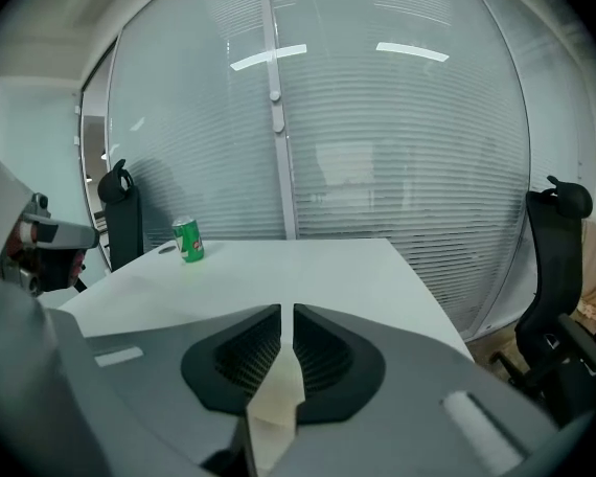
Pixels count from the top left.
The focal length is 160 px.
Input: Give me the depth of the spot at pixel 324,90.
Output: Looks like 13.4in.
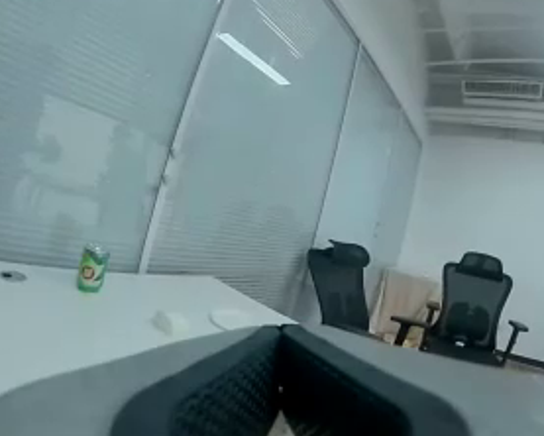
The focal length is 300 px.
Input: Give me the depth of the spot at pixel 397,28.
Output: Looks like 88.9in.
